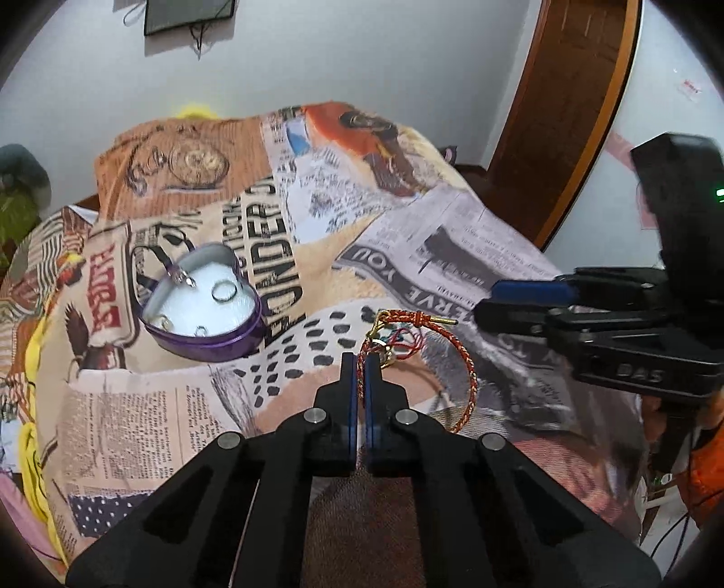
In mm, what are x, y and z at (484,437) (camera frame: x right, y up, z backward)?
(34, -41, -66)

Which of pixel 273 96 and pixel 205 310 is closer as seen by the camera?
pixel 205 310

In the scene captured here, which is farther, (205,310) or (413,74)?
(413,74)

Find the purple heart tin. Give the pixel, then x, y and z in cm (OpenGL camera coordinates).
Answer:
(206,316), at (-12.2, -2.0, -19.2)

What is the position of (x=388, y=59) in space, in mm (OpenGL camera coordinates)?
(140, 1256, -1106)

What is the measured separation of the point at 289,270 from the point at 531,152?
2056 mm

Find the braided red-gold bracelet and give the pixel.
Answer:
[470, 367]

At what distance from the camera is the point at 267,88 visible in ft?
3.312

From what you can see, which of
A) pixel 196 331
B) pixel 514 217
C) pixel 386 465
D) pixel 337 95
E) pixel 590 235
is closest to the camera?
pixel 386 465

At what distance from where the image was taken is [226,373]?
184mm

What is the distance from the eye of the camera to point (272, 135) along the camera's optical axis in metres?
0.604

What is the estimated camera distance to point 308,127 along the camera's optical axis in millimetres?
623

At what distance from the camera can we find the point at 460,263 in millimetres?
279

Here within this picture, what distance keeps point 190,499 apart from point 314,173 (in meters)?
0.403

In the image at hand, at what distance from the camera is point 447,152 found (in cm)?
146.6

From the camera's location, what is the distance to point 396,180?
48.5 centimetres

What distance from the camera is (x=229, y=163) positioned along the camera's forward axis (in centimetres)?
47.9

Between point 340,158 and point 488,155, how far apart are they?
202.0 centimetres

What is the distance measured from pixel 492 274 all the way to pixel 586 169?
1064 millimetres
